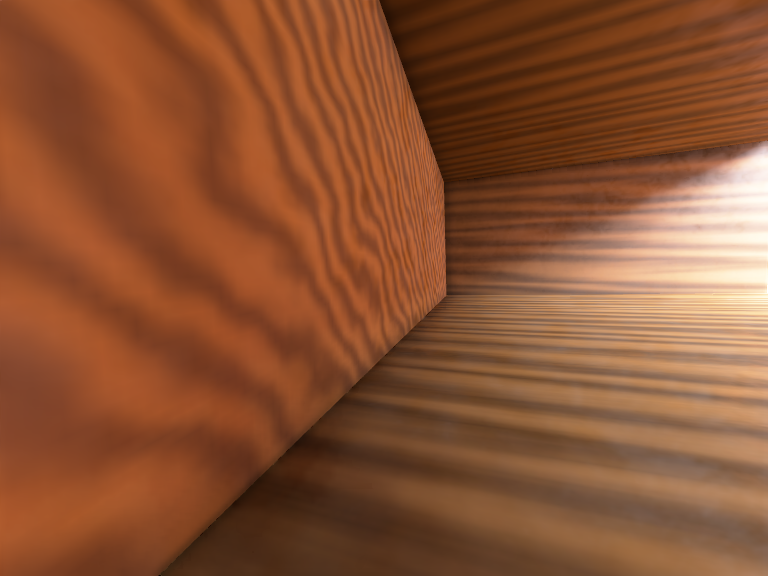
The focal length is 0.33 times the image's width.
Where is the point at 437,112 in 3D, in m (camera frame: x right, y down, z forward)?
(0.108, -0.355, 0.565)

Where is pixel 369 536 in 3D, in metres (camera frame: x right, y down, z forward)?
(-0.005, 0.092, 0.104)

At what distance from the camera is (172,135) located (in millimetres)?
99

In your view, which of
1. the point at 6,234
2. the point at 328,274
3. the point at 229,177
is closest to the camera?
the point at 6,234

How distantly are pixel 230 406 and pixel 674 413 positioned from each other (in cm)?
26.2

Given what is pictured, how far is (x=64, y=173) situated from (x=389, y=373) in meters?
0.242

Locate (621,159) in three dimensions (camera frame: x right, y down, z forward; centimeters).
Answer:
(72.9, -39.4, 85.7)

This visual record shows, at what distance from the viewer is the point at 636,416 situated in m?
0.178

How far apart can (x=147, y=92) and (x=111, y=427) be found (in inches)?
4.15

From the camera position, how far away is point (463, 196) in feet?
3.298

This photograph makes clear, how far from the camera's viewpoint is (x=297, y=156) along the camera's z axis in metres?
0.170

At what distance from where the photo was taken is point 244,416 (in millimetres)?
128

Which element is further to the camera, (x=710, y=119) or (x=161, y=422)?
(x=710, y=119)

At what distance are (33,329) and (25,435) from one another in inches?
0.98

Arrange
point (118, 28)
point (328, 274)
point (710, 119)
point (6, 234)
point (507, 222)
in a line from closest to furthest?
point (6, 234) < point (118, 28) < point (328, 274) < point (710, 119) < point (507, 222)

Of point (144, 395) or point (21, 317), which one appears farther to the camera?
point (144, 395)

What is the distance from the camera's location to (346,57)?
0.239m

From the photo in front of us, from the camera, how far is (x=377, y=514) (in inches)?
4.45

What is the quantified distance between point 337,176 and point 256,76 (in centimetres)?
8.7

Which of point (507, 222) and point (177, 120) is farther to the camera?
point (507, 222)

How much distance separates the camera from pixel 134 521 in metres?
0.087

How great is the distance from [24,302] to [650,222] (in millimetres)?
1202

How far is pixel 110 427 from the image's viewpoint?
3.20 inches
